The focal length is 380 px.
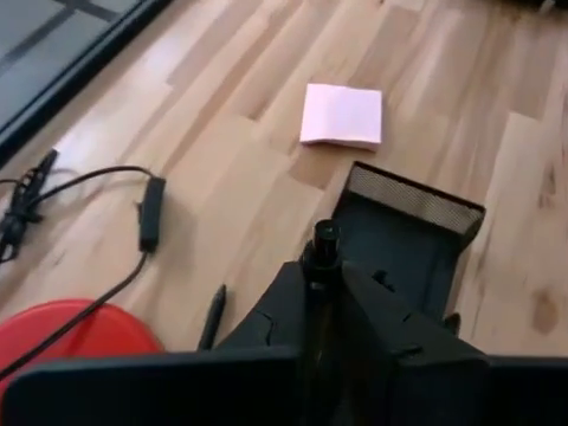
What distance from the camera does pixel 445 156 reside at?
35.8 centimetres

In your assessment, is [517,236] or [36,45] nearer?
[517,236]

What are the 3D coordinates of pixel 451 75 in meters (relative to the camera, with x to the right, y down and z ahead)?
(0.183, -0.150, 0.411)

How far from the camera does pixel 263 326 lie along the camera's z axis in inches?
2.72

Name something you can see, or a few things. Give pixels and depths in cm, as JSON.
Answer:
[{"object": "dark pen", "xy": [326, 234], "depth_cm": 9.4}]

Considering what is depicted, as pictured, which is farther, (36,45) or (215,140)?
(36,45)

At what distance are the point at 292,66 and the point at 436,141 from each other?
17.2cm

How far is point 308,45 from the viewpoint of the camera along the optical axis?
1.425 feet

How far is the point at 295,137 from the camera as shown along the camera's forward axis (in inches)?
14.58

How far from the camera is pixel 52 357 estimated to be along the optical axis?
0.816ft

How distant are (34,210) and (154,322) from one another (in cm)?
15.0

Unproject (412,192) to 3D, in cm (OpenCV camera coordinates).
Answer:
(10.0, -1.6, 29.5)

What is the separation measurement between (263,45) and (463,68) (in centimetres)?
22.4

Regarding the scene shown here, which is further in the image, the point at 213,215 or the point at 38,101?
the point at 38,101

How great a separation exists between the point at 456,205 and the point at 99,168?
0.307 m

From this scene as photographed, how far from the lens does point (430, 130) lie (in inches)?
14.72

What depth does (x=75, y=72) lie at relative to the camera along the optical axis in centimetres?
39.1

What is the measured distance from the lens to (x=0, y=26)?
1.844 meters
